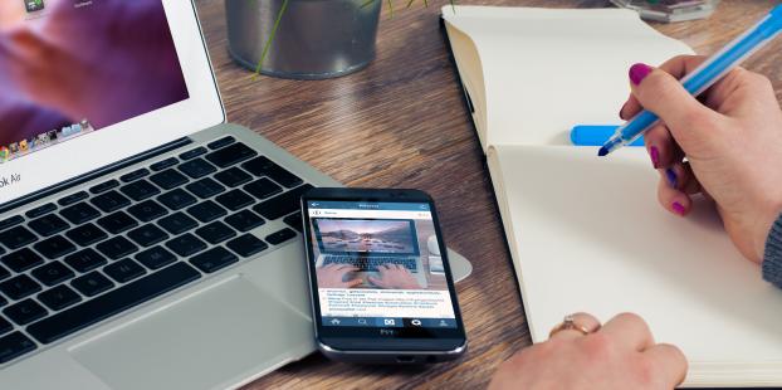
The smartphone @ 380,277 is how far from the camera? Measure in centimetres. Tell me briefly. 90.6 centimetres from the camera.
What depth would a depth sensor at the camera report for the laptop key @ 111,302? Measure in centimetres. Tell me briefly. Around 89.0 centimetres.
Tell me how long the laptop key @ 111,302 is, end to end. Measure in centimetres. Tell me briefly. around 10.1 centimetres
